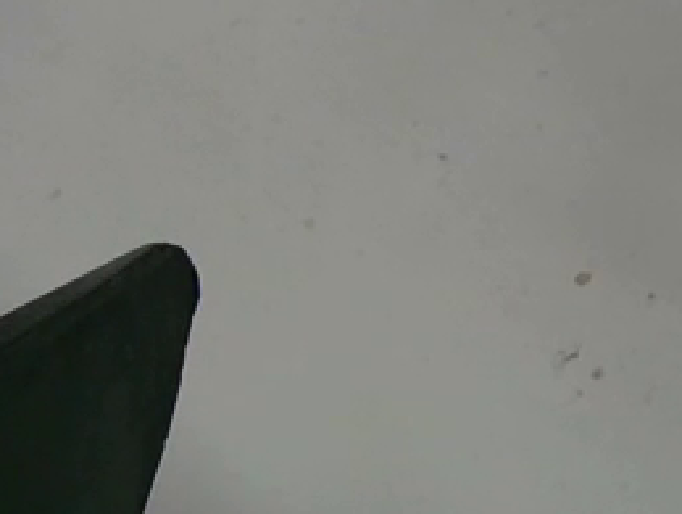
the surface at (38, 30) distance from viewpoint - 47.0cm.
viewer distance to the surface at (364, 346) - 38.3cm.
distance from camera to the surface at (38, 127) - 45.8cm.
the surface at (430, 301) distance from viewpoint - 37.7cm.
less depth (the surface at (27, 196) vs the surface at (628, 1)) - The surface at (628, 1).
depth at the surface at (211, 185) - 42.0cm.
